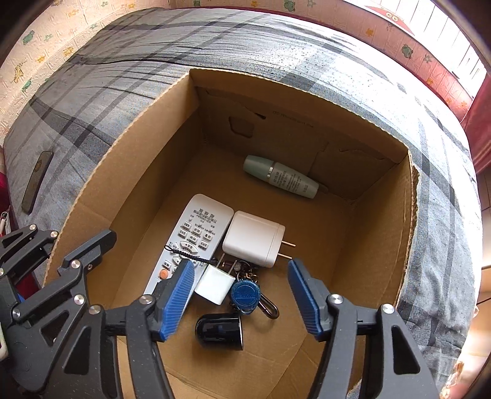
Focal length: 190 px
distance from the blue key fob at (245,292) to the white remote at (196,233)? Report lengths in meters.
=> 0.072 m.
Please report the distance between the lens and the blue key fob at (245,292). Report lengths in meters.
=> 0.157 m.
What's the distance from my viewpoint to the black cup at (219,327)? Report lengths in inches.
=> 5.4 in.
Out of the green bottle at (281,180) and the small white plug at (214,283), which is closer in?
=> The small white plug.
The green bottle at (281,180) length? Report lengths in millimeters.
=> 86 mm.
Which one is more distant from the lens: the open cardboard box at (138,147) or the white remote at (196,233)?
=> The white remote.
